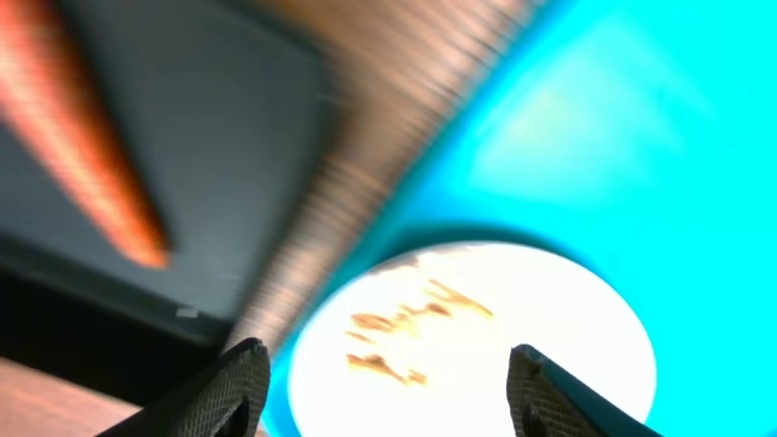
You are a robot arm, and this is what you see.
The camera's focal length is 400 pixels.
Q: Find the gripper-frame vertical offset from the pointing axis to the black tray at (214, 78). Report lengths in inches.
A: up by 2.1
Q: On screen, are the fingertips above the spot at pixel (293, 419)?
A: yes
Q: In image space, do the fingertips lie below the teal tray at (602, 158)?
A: yes
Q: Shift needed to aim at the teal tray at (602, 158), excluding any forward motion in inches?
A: right by 3.8 / up by 0.7
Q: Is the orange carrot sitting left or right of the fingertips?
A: left
